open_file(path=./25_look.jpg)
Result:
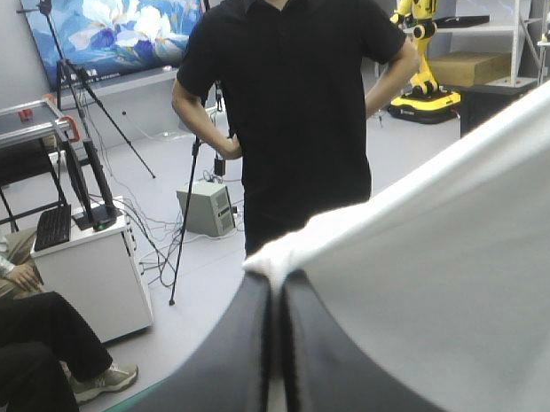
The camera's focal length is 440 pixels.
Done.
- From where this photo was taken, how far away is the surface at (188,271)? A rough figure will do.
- about 2.7m
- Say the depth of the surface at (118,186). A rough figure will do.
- about 4.1m
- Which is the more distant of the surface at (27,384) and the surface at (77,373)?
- the surface at (77,373)
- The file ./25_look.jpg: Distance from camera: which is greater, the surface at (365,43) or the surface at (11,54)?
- the surface at (11,54)
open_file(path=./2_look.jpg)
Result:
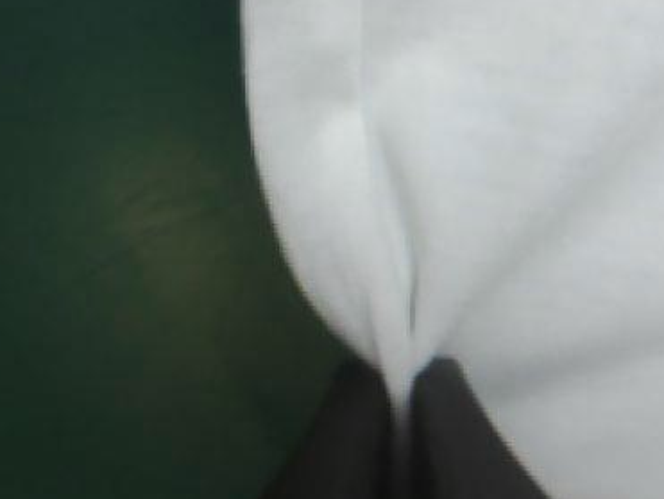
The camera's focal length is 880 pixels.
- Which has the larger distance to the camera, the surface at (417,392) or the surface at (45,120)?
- the surface at (45,120)
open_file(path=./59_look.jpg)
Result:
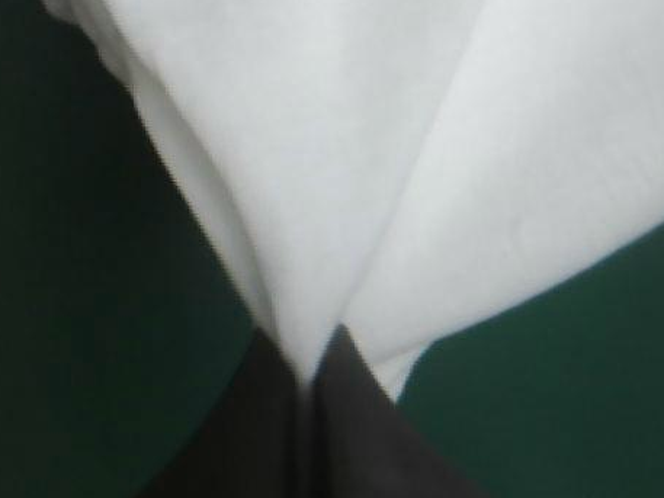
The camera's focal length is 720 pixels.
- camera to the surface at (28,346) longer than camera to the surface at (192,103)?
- yes
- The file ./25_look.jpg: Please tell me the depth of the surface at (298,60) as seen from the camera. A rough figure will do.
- about 1.1m
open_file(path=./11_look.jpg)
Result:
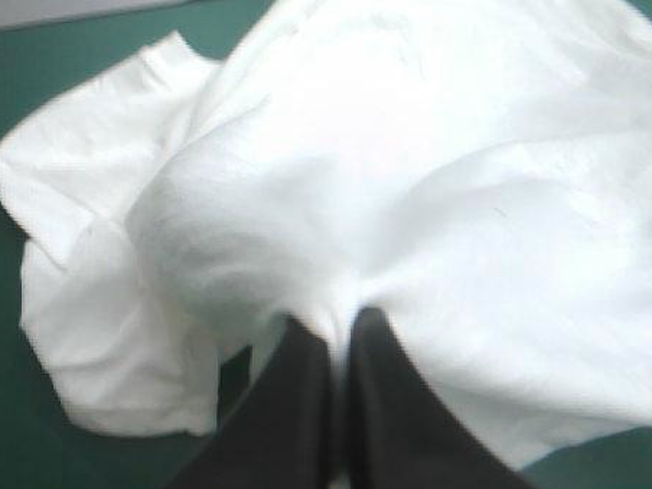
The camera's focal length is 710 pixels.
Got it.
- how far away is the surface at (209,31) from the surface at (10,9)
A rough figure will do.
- about 1.1m
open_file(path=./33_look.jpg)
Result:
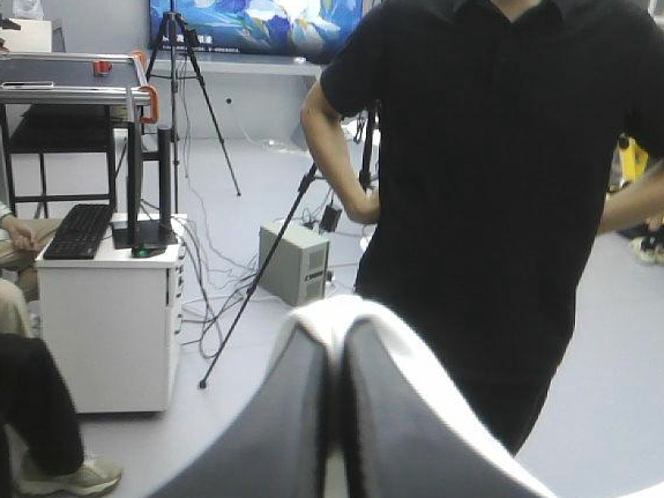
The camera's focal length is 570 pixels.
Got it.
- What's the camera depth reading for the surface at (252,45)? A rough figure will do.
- about 4.6m
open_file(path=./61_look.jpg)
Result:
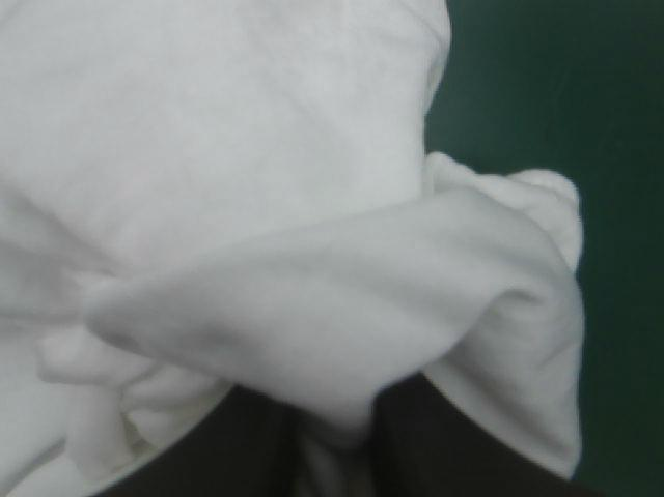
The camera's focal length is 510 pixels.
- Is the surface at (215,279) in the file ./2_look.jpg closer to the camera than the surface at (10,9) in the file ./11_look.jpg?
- yes
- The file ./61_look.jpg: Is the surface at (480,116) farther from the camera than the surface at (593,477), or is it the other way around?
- the surface at (593,477)
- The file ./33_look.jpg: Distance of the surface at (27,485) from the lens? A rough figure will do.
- about 1.7m
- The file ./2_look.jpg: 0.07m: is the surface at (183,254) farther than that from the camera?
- yes
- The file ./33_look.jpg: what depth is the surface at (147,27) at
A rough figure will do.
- about 4.4m
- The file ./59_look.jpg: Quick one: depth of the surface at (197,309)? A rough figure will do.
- about 0.2m
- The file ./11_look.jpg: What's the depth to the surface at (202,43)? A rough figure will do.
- about 0.4m
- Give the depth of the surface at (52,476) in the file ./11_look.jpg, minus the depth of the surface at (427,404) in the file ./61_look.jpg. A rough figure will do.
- 0.3m
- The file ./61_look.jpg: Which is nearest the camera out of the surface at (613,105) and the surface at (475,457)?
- the surface at (475,457)
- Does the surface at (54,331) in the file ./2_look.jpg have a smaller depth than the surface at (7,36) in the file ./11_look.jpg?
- yes
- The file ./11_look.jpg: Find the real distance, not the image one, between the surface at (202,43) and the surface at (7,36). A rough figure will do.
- about 0.1m
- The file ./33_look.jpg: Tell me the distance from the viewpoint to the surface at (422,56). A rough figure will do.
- about 0.9m
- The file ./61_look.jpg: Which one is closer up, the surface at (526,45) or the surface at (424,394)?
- the surface at (424,394)
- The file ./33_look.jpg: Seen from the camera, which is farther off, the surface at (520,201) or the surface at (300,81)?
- the surface at (300,81)
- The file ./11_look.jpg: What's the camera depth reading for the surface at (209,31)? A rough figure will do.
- about 0.4m
